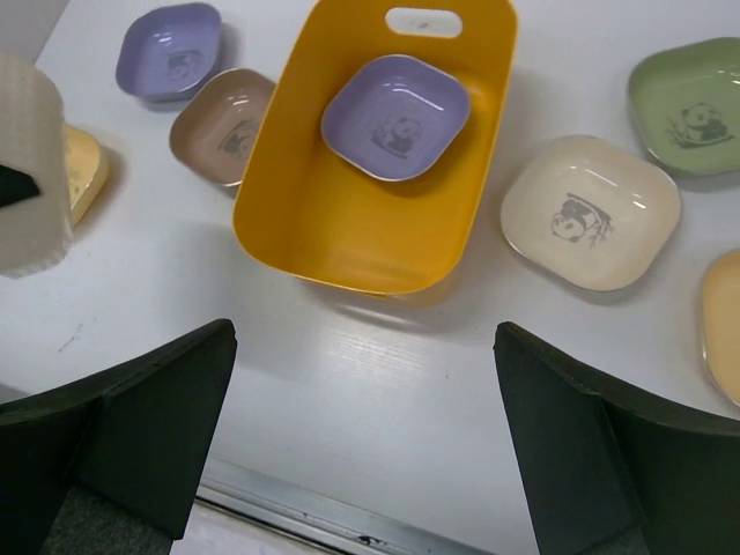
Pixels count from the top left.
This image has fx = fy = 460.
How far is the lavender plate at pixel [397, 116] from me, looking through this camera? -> 51.3 cm
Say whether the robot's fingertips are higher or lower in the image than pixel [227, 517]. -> Higher
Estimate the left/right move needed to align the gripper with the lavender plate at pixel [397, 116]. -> Right 2.2 cm
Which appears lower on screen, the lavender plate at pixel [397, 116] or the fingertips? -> The fingertips
